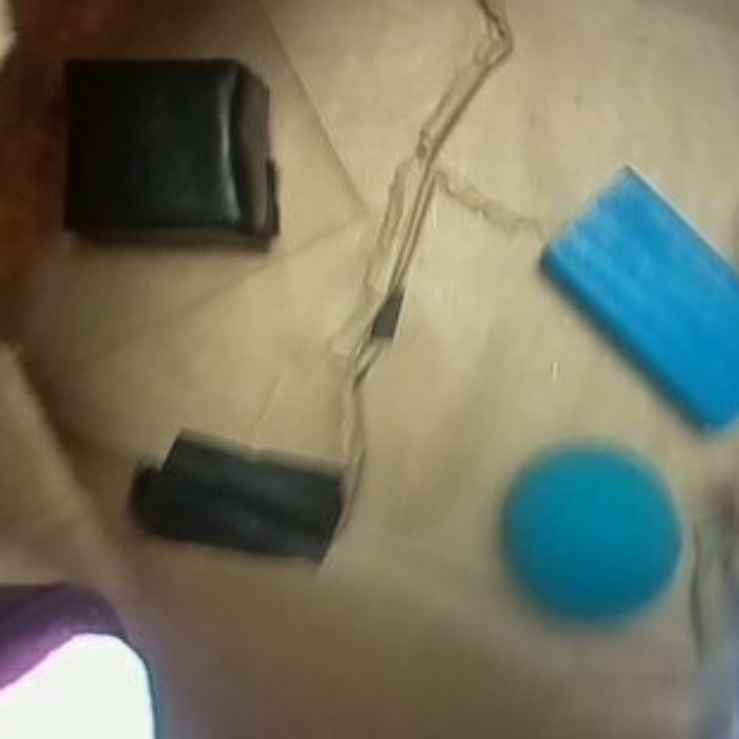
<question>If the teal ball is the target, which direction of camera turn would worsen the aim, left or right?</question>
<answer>left</answer>
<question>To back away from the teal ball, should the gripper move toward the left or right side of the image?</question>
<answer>left</answer>
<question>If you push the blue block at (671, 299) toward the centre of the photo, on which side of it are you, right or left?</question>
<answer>right</answer>
